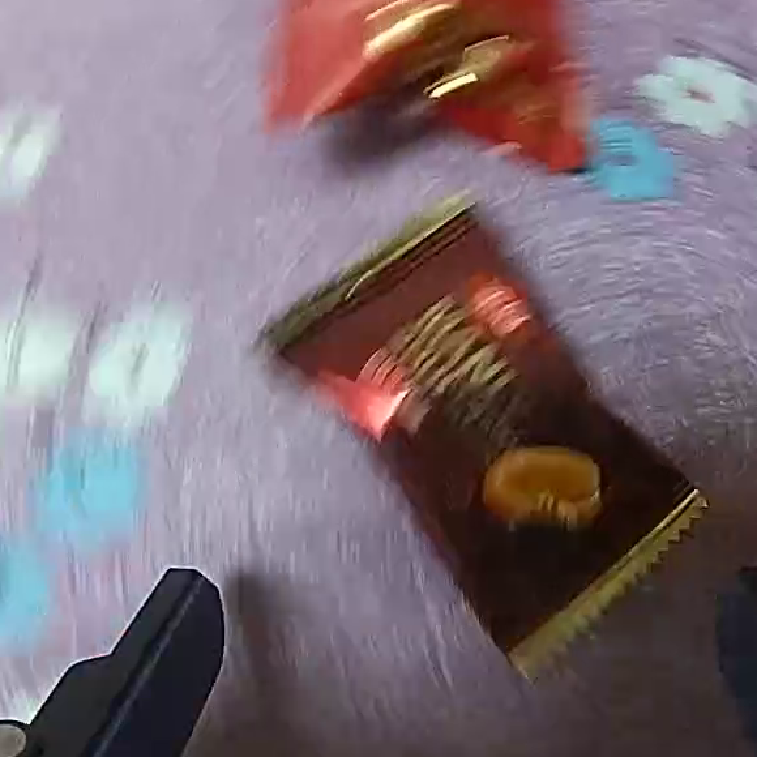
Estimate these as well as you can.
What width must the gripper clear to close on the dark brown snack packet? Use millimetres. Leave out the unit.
37
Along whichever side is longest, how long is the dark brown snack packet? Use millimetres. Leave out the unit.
72
